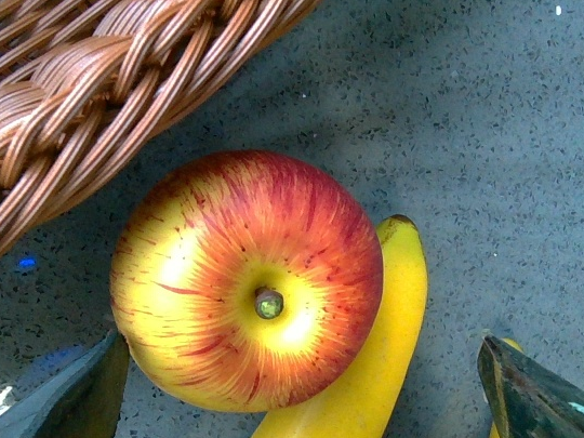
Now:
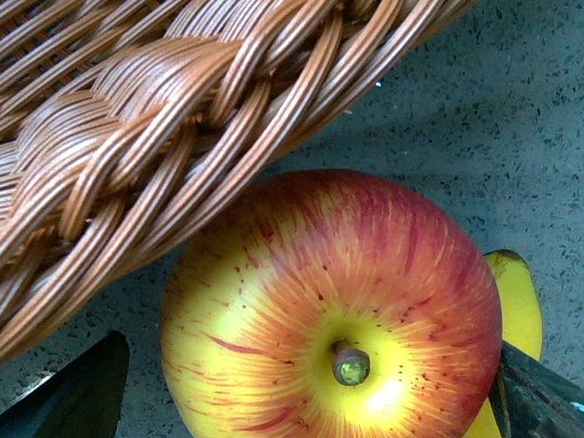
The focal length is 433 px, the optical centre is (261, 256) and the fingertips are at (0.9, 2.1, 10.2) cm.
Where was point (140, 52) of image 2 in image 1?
[71, 48]
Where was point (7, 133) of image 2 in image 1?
out of view
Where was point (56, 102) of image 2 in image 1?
out of view
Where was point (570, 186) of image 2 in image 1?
[458, 163]
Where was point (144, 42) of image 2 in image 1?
[76, 40]
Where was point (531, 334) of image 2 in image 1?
[416, 282]
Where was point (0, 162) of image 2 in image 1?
out of view
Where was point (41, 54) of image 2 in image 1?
out of view
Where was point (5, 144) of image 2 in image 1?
out of view
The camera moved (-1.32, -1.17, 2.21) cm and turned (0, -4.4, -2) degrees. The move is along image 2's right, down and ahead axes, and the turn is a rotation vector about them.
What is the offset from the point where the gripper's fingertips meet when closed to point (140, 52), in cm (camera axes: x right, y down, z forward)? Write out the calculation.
Same point in image 1: (71, 48)
Lens distortion: small
Corrected for the turn = (71, 48) rotated by (0, 4.4, 2) degrees = (116, 48)
Disparity in x = 116 - 140 = -24 px
Pixels from centre = 116 - 261 = -145 px
Depth = (focal length * move right - pixels from centre * move ahead) / disparity = (433 * (-1.32) - (-145) * 2.21) / (-24) = (-571.56 - (-320.45)) / (-24) = -251.11 / (-24) = 10.5 cm
Right of the camera = (x - centre x) * depth / focal length = (140 - 261) * 10.5 / 433 = -2.9 cm
Down from the camera = (y - centre y) * depth / focal length = (52 - 256) * 10.5 / 433 = -4.9 cm
Offset = (right, down, depth) - fingertips = (-2.9, -4.9, 10.5) - (0.9, 2.1, 10.2) = (-3.8, -7.0, 0.3) cm
Between the fingers? no
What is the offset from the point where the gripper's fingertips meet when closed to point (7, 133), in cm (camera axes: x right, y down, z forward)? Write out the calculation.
Same point in image 1: out of view, so can't triangulate
Estimated depth ≈ 10.7 cm
Right of the camera = (x - centre x) * depth / focal length = (7 - 261) * 10.7 / 433 = -6.3 cm
Down from the camera = (y - centre y) * depth / focal length = (133 - 256) * 10.7 / 433 = -3.0 cm
Offset = (right, down, depth) - fingertips = (-6.3, -3.0, 10.7) - (0.9, 2.1, 10.2) = (-7.2, -5.1, 0.5) cm
Between the fingers? no
